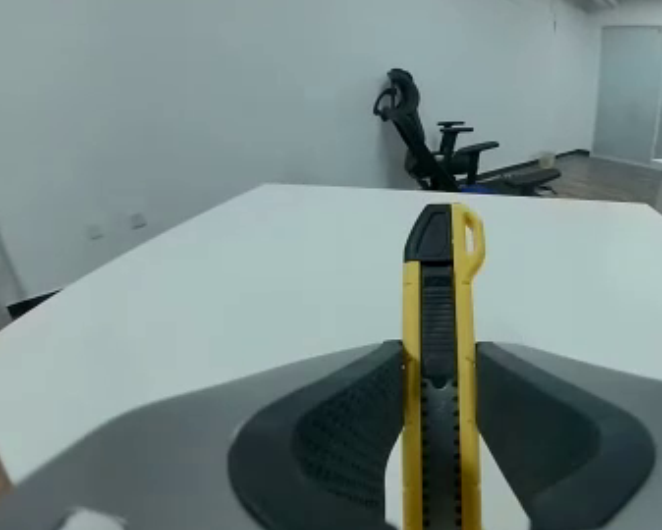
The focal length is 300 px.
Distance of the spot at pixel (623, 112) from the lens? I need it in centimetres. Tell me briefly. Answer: The distance between the lens and the spot at pixel (623, 112) is 395.9 cm.
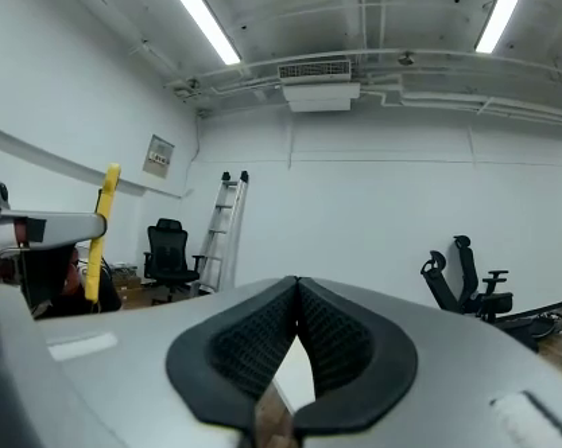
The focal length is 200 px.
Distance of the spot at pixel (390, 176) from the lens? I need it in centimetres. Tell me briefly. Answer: The distance between the lens and the spot at pixel (390, 176) is 341.9 cm.
